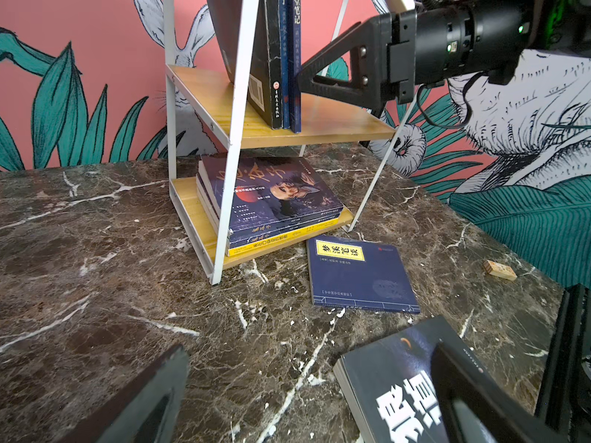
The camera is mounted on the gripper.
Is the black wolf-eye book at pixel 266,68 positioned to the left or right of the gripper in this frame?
left
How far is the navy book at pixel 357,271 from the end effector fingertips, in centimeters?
roughly 35.7cm
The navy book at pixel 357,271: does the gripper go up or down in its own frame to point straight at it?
down
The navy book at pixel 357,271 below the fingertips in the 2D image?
no
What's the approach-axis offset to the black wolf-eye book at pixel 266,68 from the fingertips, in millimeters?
roughly 206mm
